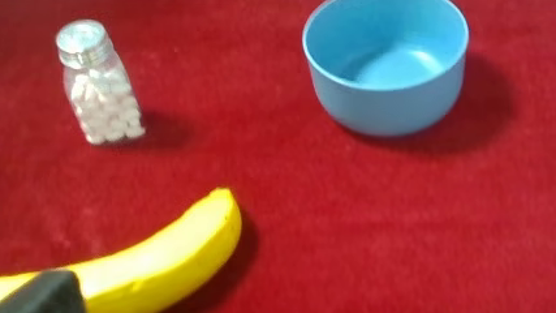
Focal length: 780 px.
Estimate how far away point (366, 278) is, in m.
0.461
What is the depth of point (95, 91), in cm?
51.9
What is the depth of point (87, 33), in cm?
50.7
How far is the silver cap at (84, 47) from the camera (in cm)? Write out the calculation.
Physical size ≈ 3.2 cm
Opposite edges: (78, 20), (89, 66)
Size in the image = √((89 - 78)² + (66 - 20)²) = 47 px
Depth = focal length · physical size / size in the image = 780 · 3.2 / 47 = 53.1 cm
